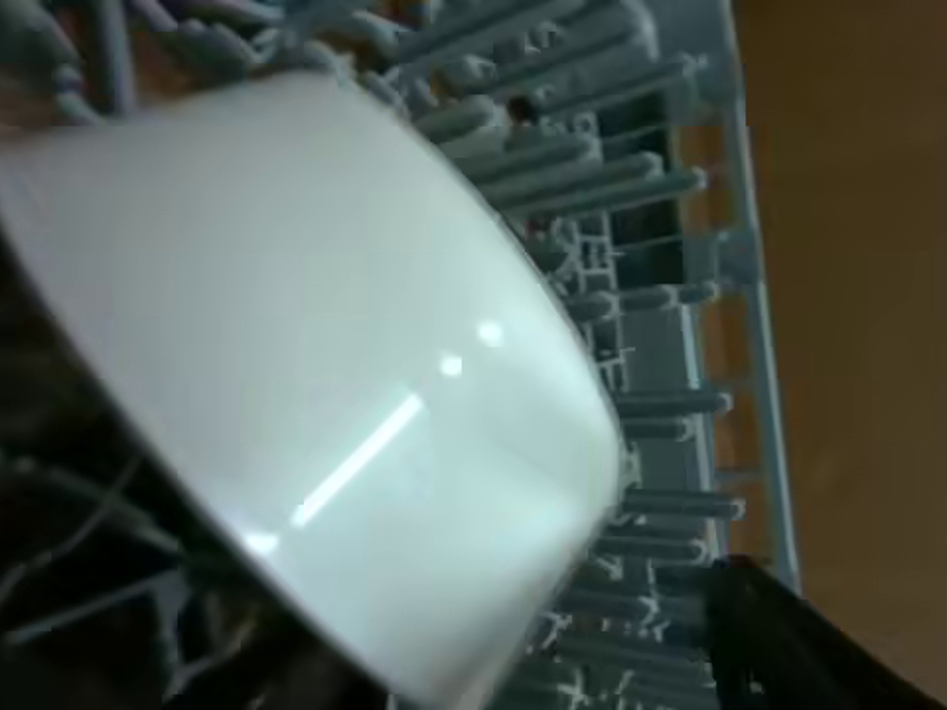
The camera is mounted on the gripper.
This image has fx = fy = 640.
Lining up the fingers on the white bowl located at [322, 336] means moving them 2.6 cm left and 4.2 cm up.
